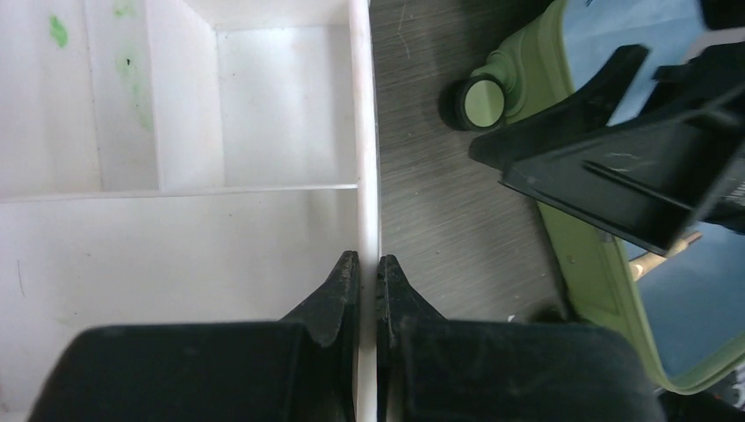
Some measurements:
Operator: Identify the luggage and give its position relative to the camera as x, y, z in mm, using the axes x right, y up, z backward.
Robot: 227, -54, -398
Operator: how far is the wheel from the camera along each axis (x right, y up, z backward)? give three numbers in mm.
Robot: 108, 110, -374
